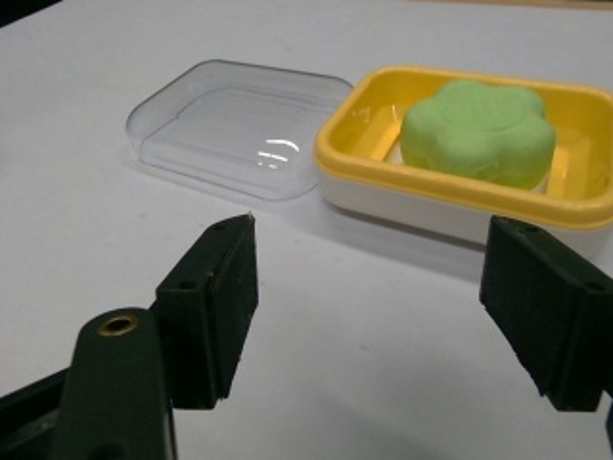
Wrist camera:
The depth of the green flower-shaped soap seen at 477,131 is 6.6 inches.
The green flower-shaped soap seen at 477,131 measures 2.4 inches across.
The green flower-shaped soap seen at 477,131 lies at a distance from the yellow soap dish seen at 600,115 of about 2.9 inches.
